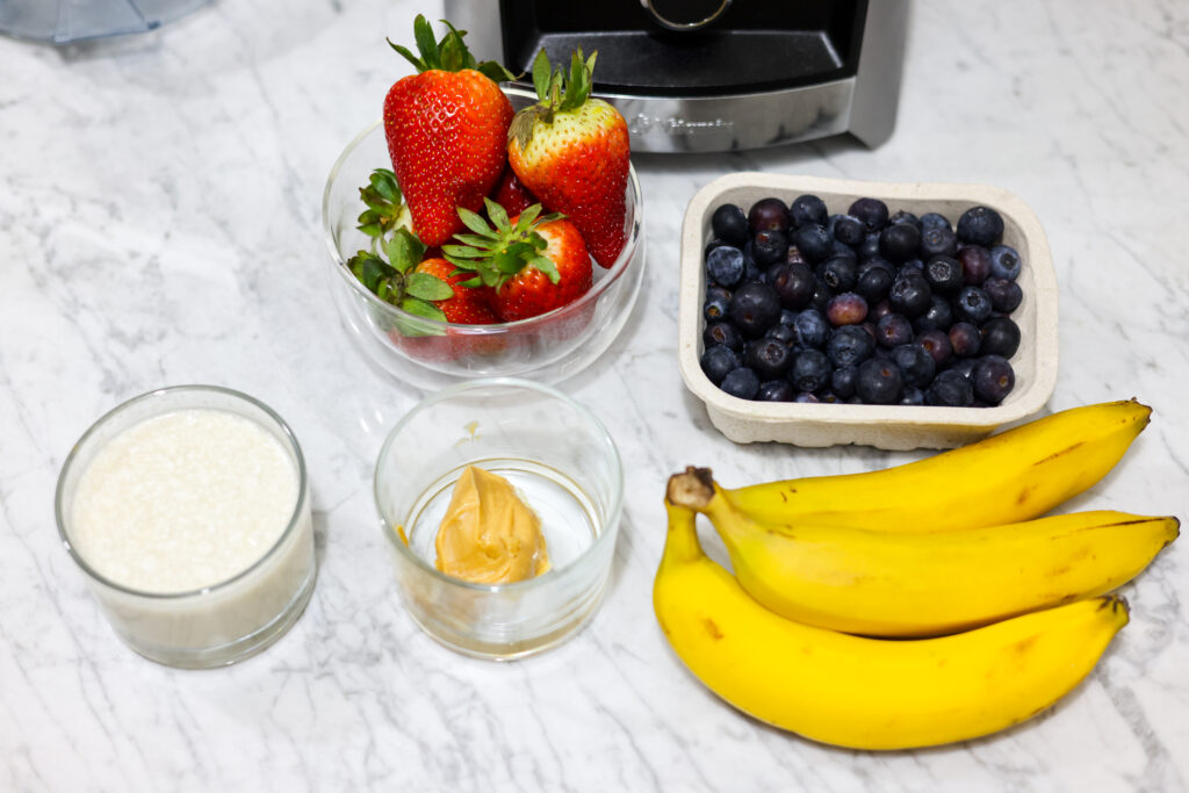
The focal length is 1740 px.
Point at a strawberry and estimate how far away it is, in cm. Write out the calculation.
Position in the image: (446, 131)
Edge pixels: (441, 243), (448, 23)
Size in the image = sqrt((448 - 441)^2 + (243 - 23)^2) = 220 px
Real size: about 8.6 cm
Depth = focal length * real size / size in the image = 1740 * 8.6 / 220 = 68.0 cm
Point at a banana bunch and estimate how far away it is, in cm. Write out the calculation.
Position in the image: (909, 588)
Edge pixels: (667, 637), (1177, 531)
Size in the image = sqrt((1177 - 667)^2 + (637 - 531)^2) = 521 px
Real size: about 18.7 cm
Depth = focal length * real size / size in the image = 1740 * 18.7 / 521 = 62.5 cm
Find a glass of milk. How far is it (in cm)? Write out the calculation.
Position in the image: (191, 524)
Edge pixels: (148, 395), (236, 658)
Size in the image = sqrt((236 - 148)^2 + (658 - 395)^2) = 277 px
Real size: about 10.2 cm
Depth = focal length * real size / size in the image = 1740 * 10.2 / 277 = 64.1 cm
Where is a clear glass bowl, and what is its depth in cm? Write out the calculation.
Position in the image: (469, 344)
Edge pixels: (330, 260), (612, 339)
Size in the image = sqrt((612 - 330)^2 + (339 - 260)^2) = 293 px
Real size: about 12.0 cm
Depth = focal length * real size / size in the image = 1740 * 12.0 / 293 = 71.3 cm
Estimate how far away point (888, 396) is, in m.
0.67
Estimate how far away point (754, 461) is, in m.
0.71
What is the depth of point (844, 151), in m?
0.81
